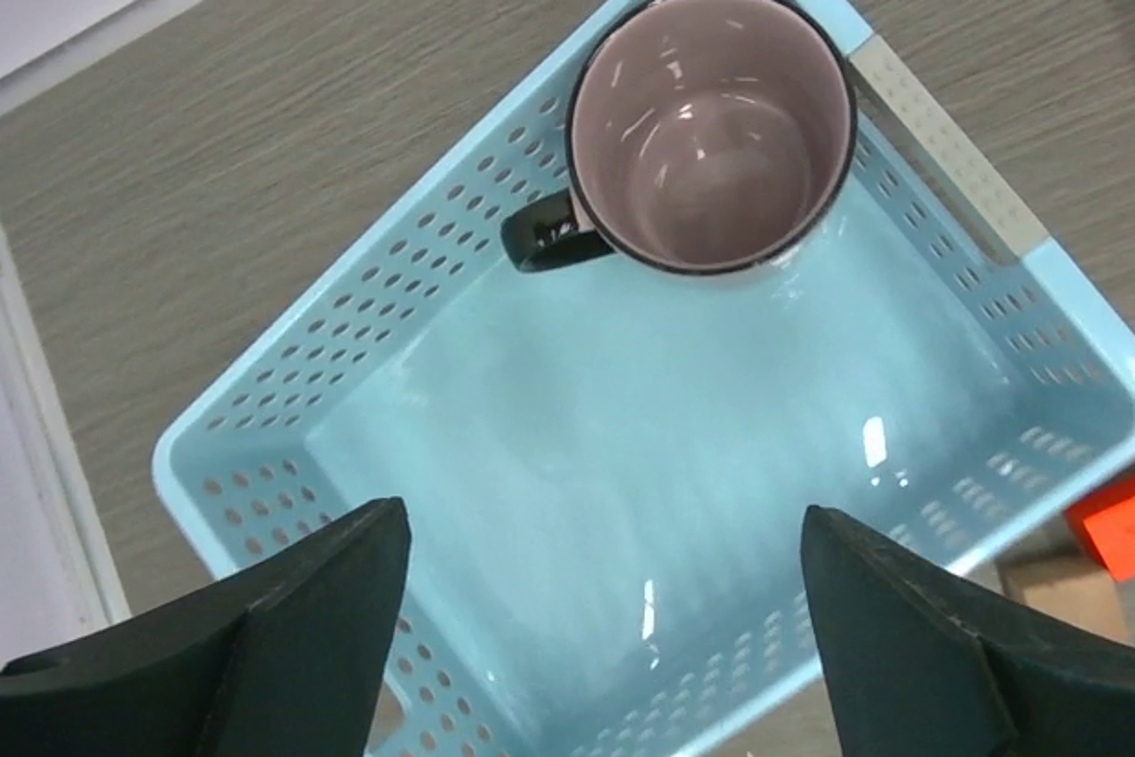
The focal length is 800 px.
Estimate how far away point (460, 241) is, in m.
0.316
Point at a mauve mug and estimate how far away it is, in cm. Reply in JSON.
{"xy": [713, 127], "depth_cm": 26.8}
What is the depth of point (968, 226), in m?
0.260
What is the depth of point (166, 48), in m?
0.386
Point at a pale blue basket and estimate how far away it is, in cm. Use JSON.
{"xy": [388, 285], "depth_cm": 30.9}
